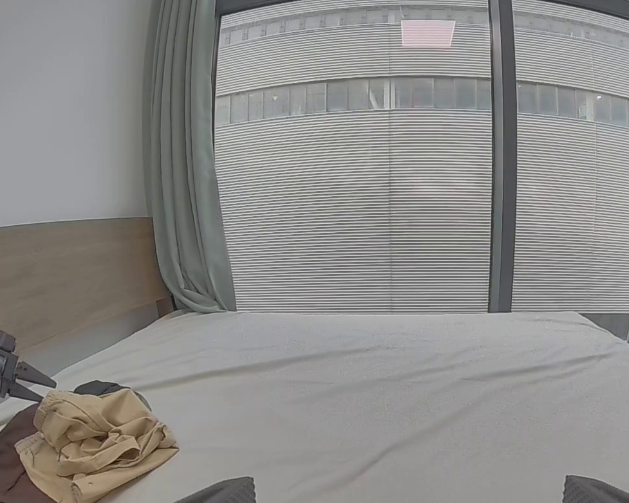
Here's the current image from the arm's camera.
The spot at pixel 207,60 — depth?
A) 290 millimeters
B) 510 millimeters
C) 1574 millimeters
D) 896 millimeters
C) 1574 millimeters
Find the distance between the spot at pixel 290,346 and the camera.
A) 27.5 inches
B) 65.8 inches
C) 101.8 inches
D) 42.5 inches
D) 42.5 inches
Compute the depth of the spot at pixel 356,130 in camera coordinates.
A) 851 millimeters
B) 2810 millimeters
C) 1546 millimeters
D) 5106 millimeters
C) 1546 millimeters
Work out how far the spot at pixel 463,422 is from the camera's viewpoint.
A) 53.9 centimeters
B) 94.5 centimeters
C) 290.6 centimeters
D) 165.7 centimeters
A) 53.9 centimeters
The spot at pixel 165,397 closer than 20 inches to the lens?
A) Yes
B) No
B) No
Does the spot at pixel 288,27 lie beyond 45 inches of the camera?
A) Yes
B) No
A) Yes
